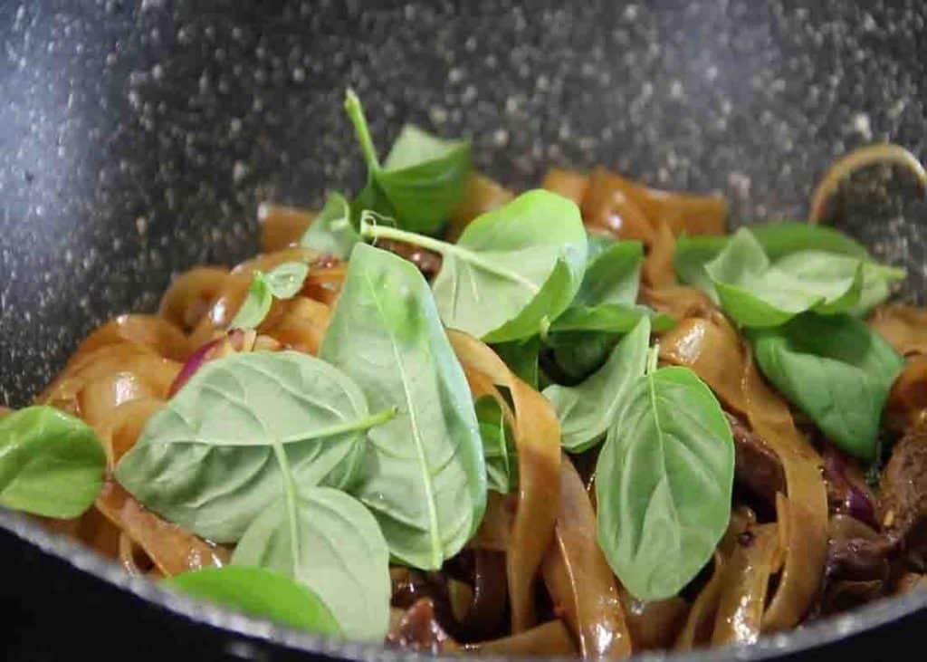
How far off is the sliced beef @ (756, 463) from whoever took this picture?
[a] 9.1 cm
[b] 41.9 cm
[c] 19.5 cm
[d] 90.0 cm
[b]

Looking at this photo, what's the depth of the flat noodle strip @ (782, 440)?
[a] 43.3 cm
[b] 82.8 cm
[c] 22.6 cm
[a]

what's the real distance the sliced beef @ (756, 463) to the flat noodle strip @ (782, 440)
1.7 cm

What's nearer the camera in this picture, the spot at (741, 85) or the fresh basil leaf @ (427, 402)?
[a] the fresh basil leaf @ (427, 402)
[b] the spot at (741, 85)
[a]

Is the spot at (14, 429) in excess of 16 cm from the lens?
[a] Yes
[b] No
[a]

